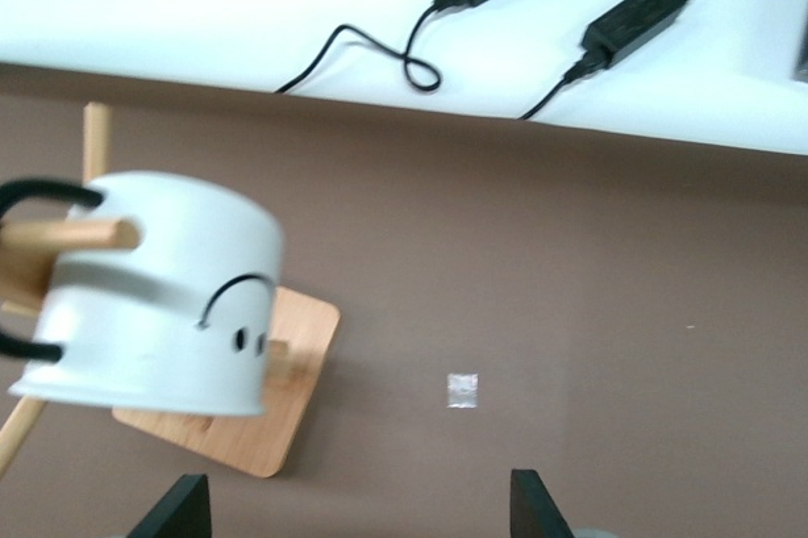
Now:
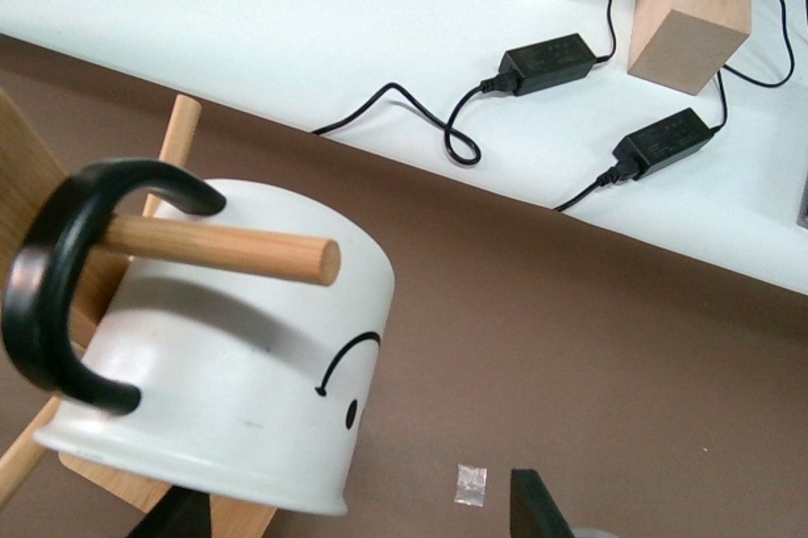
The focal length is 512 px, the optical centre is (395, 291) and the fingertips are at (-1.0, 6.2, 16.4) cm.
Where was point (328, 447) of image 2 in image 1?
[217, 366]
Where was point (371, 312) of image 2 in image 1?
[245, 257]
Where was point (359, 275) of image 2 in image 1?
[225, 231]
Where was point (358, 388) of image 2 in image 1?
[245, 319]
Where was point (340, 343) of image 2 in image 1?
[214, 287]
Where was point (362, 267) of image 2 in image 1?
[227, 224]
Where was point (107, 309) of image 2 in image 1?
[46, 291]
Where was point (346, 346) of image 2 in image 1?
[221, 288]
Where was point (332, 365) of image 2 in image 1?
[209, 304]
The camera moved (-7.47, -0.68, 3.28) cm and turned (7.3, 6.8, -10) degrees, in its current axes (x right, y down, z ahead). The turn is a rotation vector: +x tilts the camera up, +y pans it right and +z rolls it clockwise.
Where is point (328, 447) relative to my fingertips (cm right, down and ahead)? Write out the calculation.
In image 1: (217, 366)
Lens distortion: small
With the camera's turn undone = (217, 366) rotated by (-7.3, -6.8, 10) degrees = (123, 399)
Shift in x = 123 - 328 = -205 px
Pixels from centre = 123 - 395 = -272 px
Depth = (focal length * move right - pixels from centre * move ahead) / shift = (512 * (-7.47) - (-272) * 3.28) / (-205) = (-3824.64 - (-892.16)) / (-205) = -2932.48 / (-205) = 14.3 cm
Right of the camera = (x - centre x) * depth / focal length = (328 - 395) * 14.3 / 512 = -1.9 cm
Down from the camera = (y - centre y) * depth / focal length = (447 - 291) * 14.3 / 512 = 4.4 cm
From the fingertips = (right, down, depth) - fingertips = (-1.9, 4.4, 14.3) - (-1.0, 6.2, 16.4) = (-0.9, -1.8, -2.1) cm
Between the fingers? no
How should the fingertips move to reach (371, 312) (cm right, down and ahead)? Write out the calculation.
In image 1: (245, 257)
Lens distortion: small
With the camera's turn undone = (245, 257) rotated by (-7.3, -6.8, 10) degrees = (180, 290)
Shift in x = 180 - 371 = -191 px
Pixels from centre = 180 - 395 = -215 px
Depth = (focal length * move right - pixels from centre * move ahead) / shift = (512 * (-7.47) - (-215) * 3.28) / (-191) = (-3824.64 - (-705.2)) / (-191) = -3119.44 / (-191) = 16.3 cm
Right of the camera = (x - centre x) * depth / focal length = (371 - 395) * 16.3 / 512 = -0.8 cm
Down from the camera = (y - centre y) * depth / focal length = (312 - 291) * 16.3 / 512 = 0.7 cm
From the fingertips = (right, down, depth) - fingertips = (-0.8, 0.7, 16.3) - (-1.0, 6.2, 16.4) = (0.2, -5.5, -0.1) cm
Between the fingers? no
